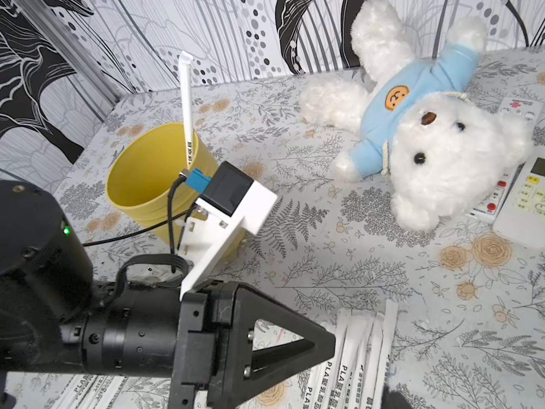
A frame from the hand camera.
Which border of the frame, right or left, lies nearest the white remote at (526, 224)?
[1] left
[2] right
=> 2
Sliding the camera sideways to centre the white remote at (526, 224), which way should it move, left or right?
[1] left
[2] right
=> 2
